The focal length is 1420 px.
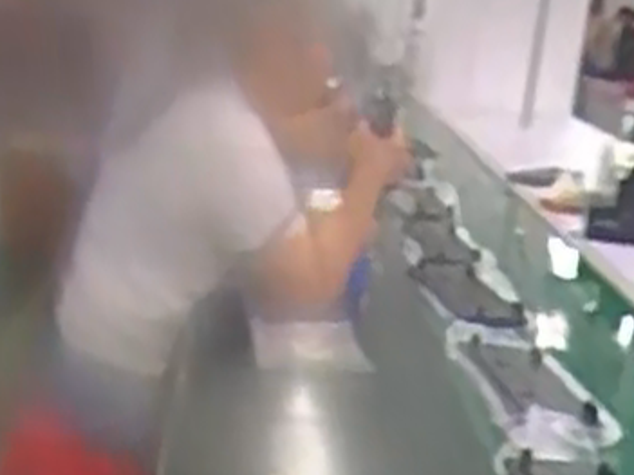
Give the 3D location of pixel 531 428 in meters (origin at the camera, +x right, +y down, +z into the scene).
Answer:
(0.221, 0.197, 1.450)

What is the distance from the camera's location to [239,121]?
190.2cm

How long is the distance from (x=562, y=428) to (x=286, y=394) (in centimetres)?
34.2

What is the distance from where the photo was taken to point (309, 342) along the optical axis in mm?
1921

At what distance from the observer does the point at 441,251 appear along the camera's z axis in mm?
2366

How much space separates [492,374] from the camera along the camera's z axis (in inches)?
71.01

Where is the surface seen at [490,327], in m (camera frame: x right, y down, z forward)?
(0.242, 0.126, 1.976)

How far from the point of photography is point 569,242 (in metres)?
2.80

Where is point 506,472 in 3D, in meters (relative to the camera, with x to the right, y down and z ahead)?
(0.193, 0.239, 1.433)

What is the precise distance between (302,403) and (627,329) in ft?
3.54

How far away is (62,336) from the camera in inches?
98.03

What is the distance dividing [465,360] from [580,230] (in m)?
1.07

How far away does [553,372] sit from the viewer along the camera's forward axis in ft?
5.75

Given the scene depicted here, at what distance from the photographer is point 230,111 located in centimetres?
189.6

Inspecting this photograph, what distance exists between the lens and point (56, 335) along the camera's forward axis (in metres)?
2.52
